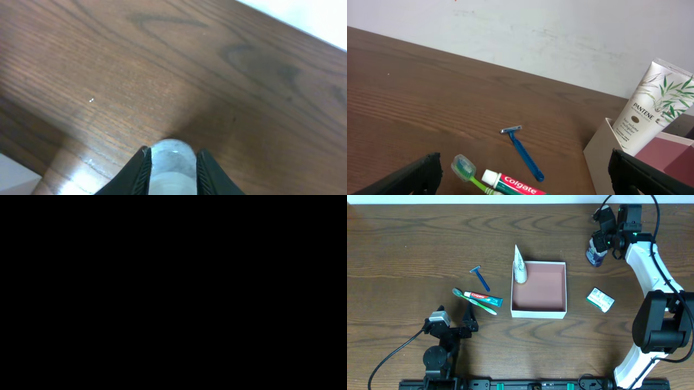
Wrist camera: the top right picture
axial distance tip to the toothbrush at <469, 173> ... 10.0 cm
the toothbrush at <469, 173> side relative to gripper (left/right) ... left
